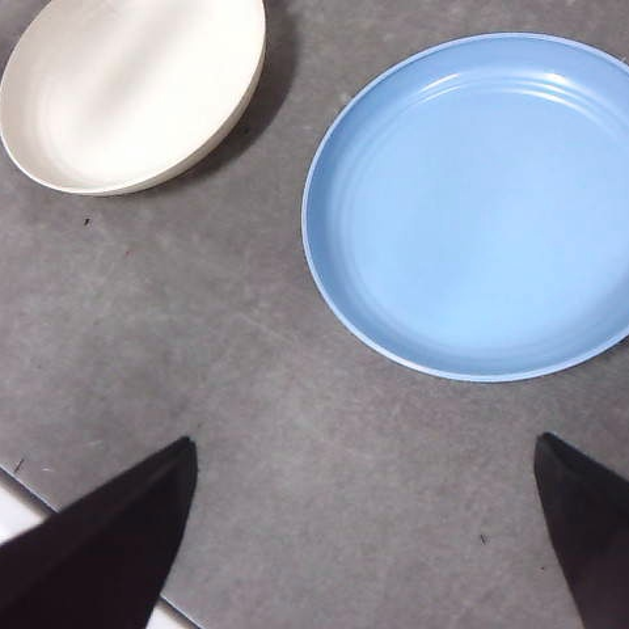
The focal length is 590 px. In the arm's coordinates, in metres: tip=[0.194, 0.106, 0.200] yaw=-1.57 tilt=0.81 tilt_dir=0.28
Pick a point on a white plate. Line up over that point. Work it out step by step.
White plate: pixel (131, 85)
Spot straight below the gripper: (468, 517)
Error right in the image ≈ -0.214 m
Error up in the image ≈ 0.288 m
Image right, in the arm's axes = (cos(yaw), sin(yaw)) = (cos(-1.57), sin(-1.57)) = (0.001, -1.000)
Image up, in the arm's axes = (-sin(yaw), cos(yaw)) = (1.000, 0.001)
Move = error right × image right + error up × image up = -0.214 × (0.001, -1.000) + 0.288 × (1.000, 0.001) = (0.288, 0.214) m
Target = tip + move = (0.194, 0.106) + (0.288, 0.214) = (0.482, 0.320) m
Distance to move = √(0.288² + 0.214²) = 0.359 m
Lined up before the move (within 0.02 m)? 0.359 ≥ 0.02, so no
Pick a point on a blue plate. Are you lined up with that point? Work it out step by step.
Blue plate: pixel (498, 205)
Spot straight below the gripper: (468, 517)
Error right in the image ≈ 0.028 m
Error up in the image ≈ 0.161 m
Image right, in the arm's axes = (cos(yaw), sin(yaw)) = (cos(-1.57), sin(-1.57)) = (0.001, -1.000)
Image up, in the arm's axes = (-sin(yaw), cos(yaw)) = (1.000, 0.001)
Move = error right × image right + error up × image up = 0.028 × (0.001, -1.000) + 0.161 × (1.000, 0.001) = (0.161, -0.028) m
Target = tip + move = (0.194, 0.106) + (0.161, -0.028) = (0.355, 0.078) m
Distance to move = √(0.161² + (-0.028)²) = 0.163 m
Lined up (within 0.02 m)? 0.163 ≥ 0.02, so no
